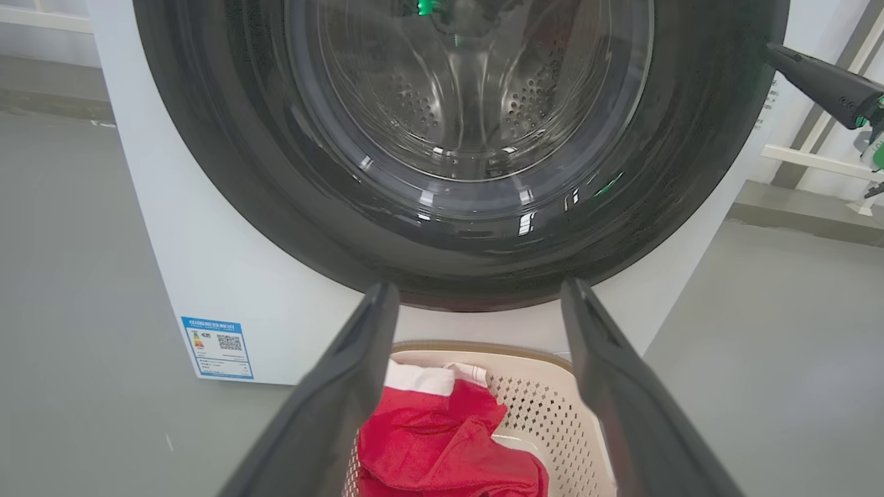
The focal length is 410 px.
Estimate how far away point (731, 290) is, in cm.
103.8
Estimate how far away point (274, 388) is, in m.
0.573
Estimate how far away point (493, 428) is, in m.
0.538
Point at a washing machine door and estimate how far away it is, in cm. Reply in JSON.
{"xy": [694, 139], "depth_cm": 35.7}
